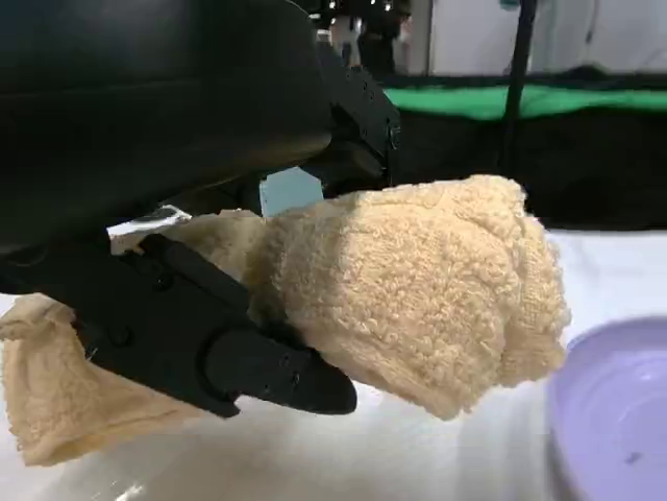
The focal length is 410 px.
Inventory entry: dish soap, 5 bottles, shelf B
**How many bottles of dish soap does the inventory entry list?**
The entry lists 5 bottles of dish soap.

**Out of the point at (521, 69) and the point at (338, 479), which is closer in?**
The point at (338, 479)

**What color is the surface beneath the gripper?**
The surface beneath the gripper is white.

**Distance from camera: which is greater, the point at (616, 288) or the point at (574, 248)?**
The point at (574, 248)

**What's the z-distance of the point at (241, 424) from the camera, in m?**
0.20 m

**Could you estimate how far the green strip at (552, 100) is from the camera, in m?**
0.74 m

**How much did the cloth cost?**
Can't tell from the photo.

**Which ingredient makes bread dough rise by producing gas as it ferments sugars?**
Yeast makes bread dough rise.

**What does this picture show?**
A black robotic gripper holds a cream-colored terry cloth above a white surface, with a round purple item at the right and a green strip in the background.

